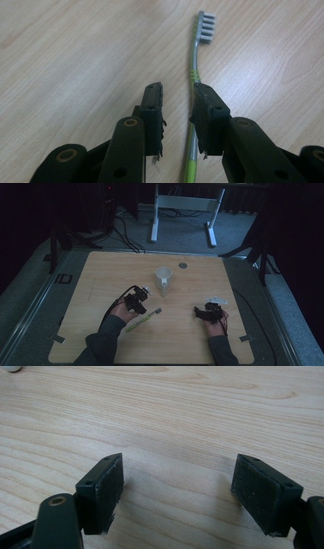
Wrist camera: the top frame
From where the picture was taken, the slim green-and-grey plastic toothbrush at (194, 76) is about 15 cm away.
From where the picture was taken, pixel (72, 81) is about 16 cm away.
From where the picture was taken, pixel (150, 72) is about 16 cm away.
